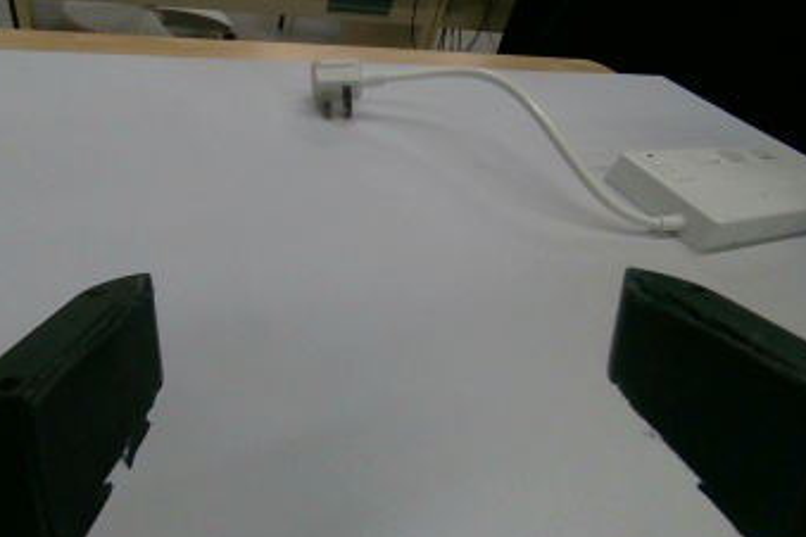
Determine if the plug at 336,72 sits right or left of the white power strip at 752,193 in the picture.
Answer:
Left
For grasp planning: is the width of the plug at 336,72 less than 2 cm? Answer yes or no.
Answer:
No
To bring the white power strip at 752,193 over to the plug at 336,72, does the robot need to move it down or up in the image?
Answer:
Up
